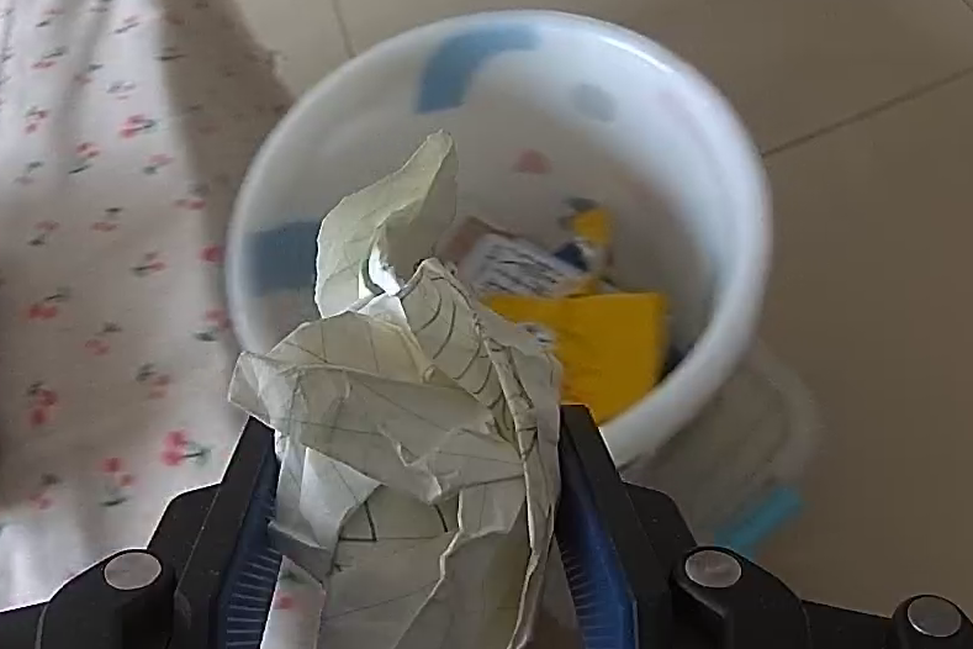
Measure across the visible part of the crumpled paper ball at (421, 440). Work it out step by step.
Real span ≈ 4.0 cm
Endpoints: (280, 479), (561, 402)
Span in pixels = sqrt((561 - 280)^2 + (479 - 402)^2) = 291 px
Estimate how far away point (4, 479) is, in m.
0.24
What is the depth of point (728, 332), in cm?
21.0
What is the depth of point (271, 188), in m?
0.28
